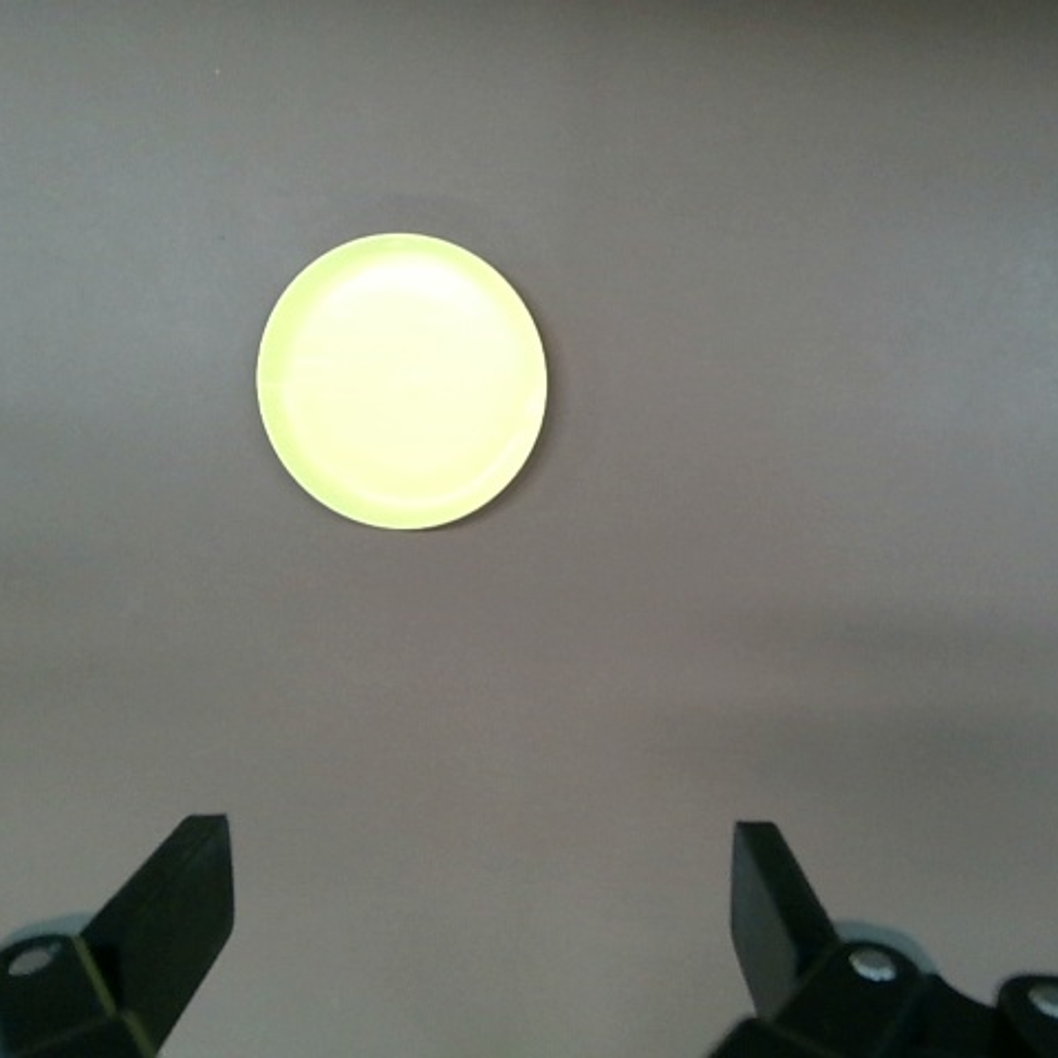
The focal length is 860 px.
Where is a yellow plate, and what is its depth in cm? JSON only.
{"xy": [402, 369], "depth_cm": 55.2}
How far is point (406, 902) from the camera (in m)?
0.595
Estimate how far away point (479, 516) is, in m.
0.564
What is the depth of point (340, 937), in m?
0.601
